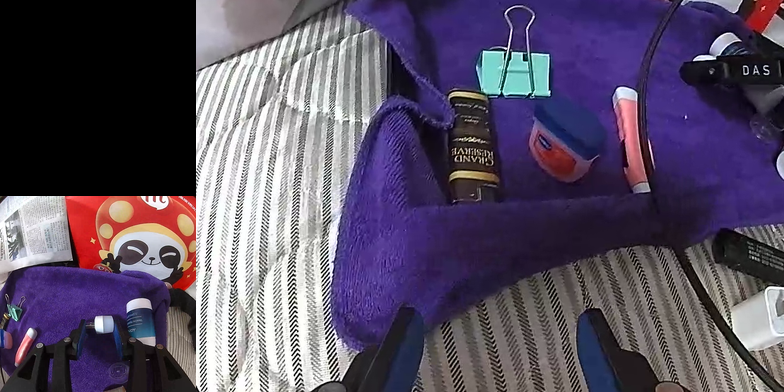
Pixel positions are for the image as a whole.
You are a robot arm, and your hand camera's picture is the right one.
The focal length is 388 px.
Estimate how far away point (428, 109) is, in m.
0.178
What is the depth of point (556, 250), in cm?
16.0
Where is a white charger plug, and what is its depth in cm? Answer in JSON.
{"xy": [769, 317], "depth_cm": 14.6}
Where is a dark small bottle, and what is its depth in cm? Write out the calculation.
Location: (472, 150)
Endpoints: (447, 146), (496, 145)
Span in the image = √((496 − 447)² + (146 − 145)²) = 49 px
Physical span ≈ 2.4 cm
Depth = focal length × physical span ÷ span in the image = 388 × 2.4 ÷ 49 = 19.0 cm
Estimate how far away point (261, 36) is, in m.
0.218
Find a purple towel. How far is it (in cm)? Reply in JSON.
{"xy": [570, 235], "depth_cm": 15.4}
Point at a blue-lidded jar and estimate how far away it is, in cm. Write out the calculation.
Location: (567, 141)
Endpoints: (532, 125), (598, 158)
Span in the image = √((598 − 532)² + (158 − 125)²) = 74 px
Physical span ≈ 3.5 cm
Depth = focal length × physical span ÷ span in the image = 388 × 3.5 ÷ 74 = 18.4 cm
